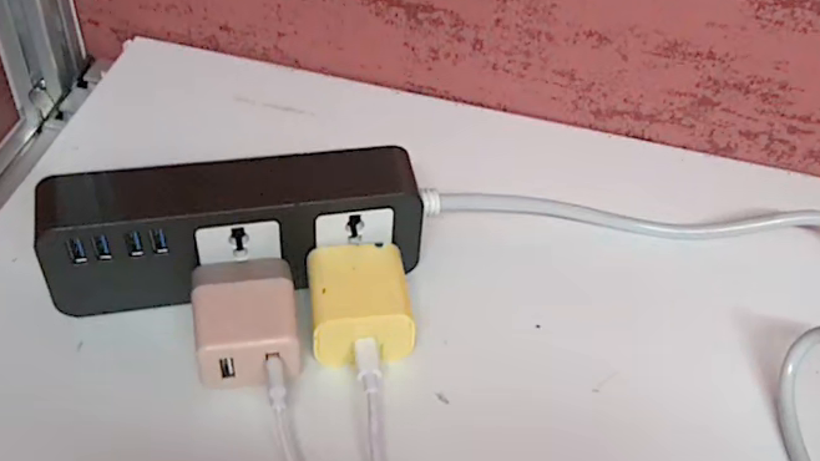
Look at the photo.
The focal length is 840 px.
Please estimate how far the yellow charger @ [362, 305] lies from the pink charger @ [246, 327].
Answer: 48 mm.
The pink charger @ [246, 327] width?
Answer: 41 mm.
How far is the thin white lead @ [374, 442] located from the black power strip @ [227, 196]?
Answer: 114 mm.
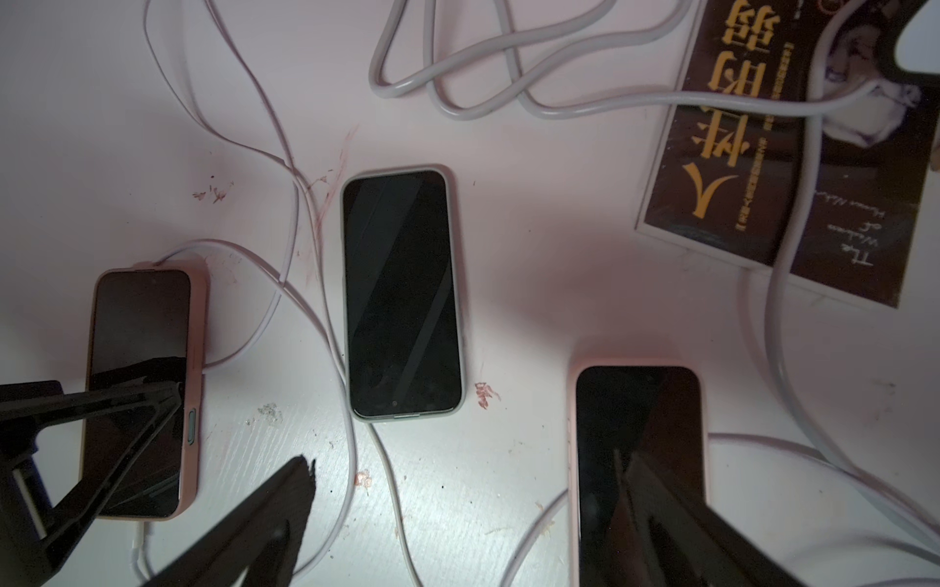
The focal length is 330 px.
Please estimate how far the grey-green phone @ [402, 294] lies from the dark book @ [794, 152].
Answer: 256 mm.
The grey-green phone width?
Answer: 71 mm.
